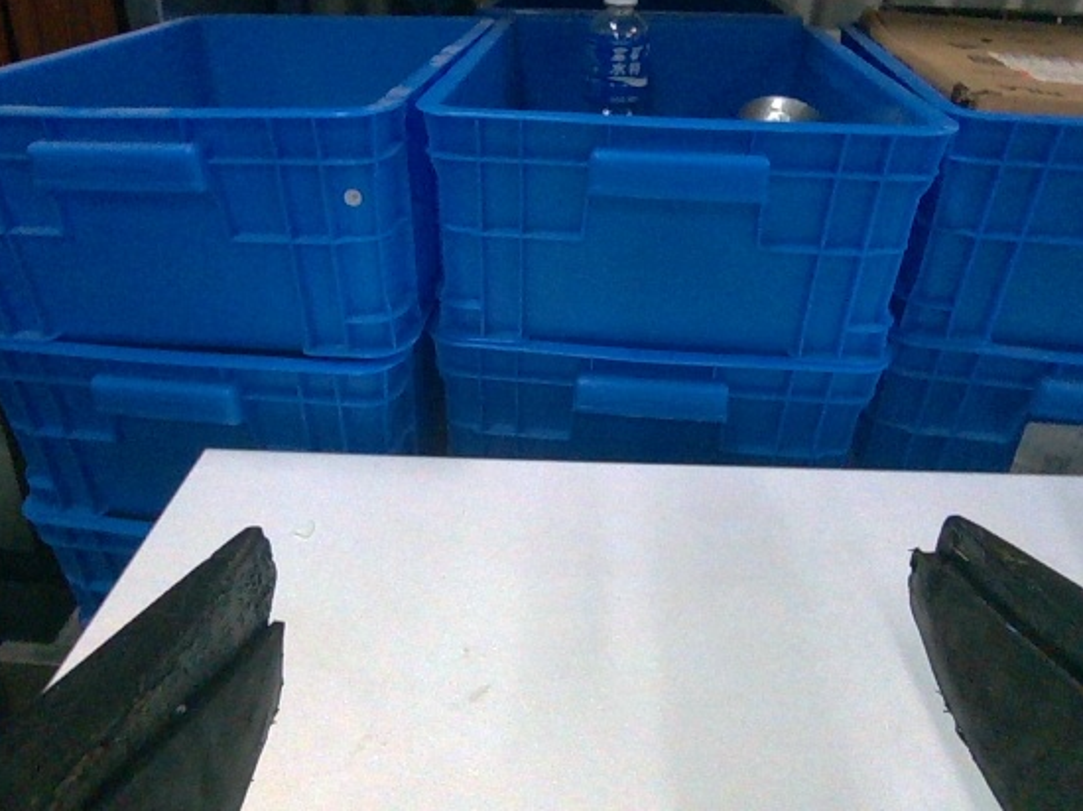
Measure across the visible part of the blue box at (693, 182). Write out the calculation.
Physical size ≈ 29.1 cm
Edges: (439, 171), (922, 192)
Apparent size = sqrt((922 - 439)^2 + (192 - 171)^2) = 483 px
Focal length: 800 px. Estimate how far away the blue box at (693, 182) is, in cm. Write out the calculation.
Distance from the camera = focal length * physical size / apparent size = 800 * 29.1 / 483 = 48.2 cm
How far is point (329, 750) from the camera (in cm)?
34.7
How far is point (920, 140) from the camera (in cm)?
45.4
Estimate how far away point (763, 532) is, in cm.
46.6
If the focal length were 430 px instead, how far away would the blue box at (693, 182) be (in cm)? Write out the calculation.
Distance from the camera = focal length * physical size / apparent size = 430 * 29.1 / 483 = 25.9 cm
